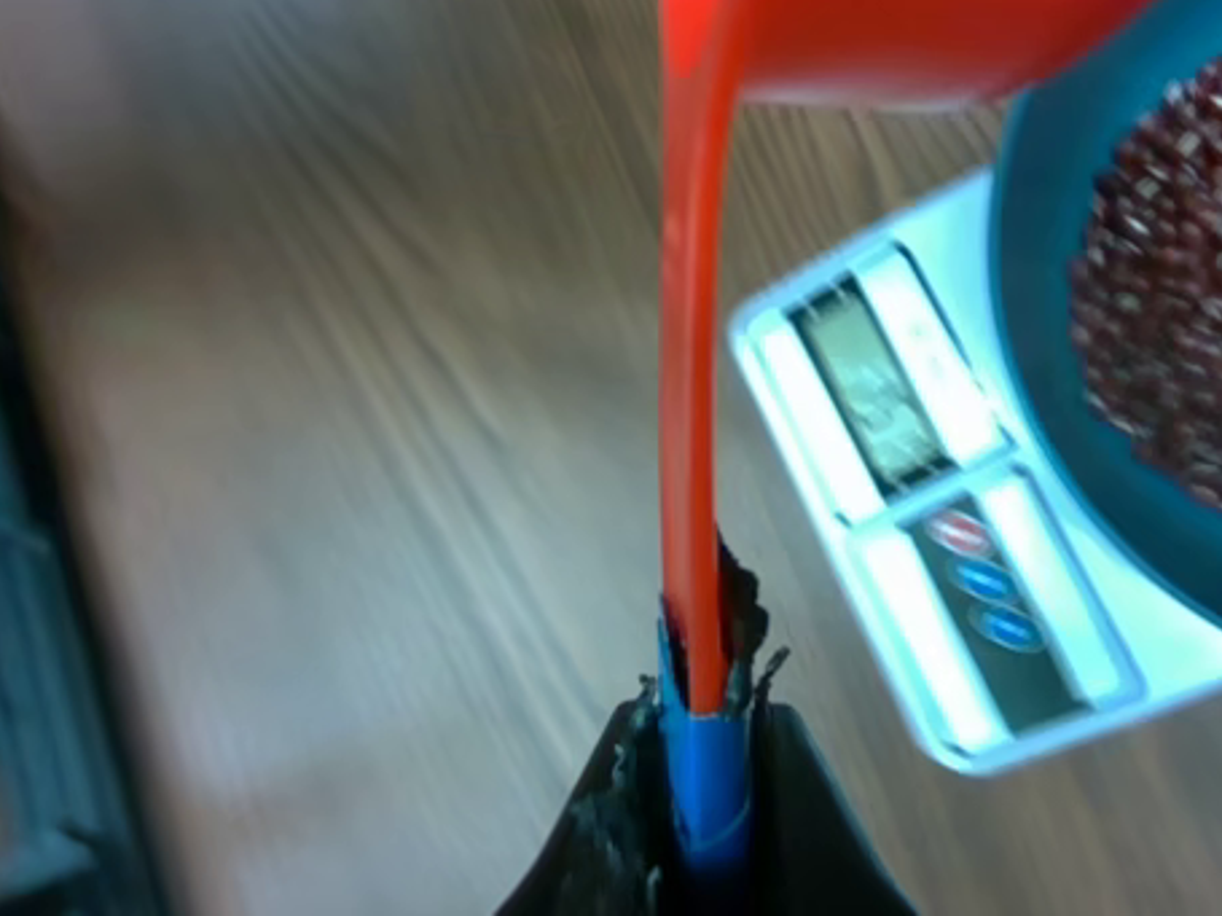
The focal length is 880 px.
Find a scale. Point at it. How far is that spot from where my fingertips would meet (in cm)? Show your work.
Where the fingertips would meet: at (735, 748), depth ≈ 9.5 cm
Scale: at (1040, 648), depth ≈ 23.9 cm
Forward = object depth - fingertip depth = 23.9 - 9.5 = 14.4 cm
Right of the fingertips ≈ 8.3 cm
Down from the fingertips ≈ 2.6 cm
Straight-line distance = √(forward² + right² + down²) = √(14.4² + 8.3² + 2.6²) = 16.8 cm
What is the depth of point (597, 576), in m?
0.301
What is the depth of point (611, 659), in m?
0.298
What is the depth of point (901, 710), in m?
0.268
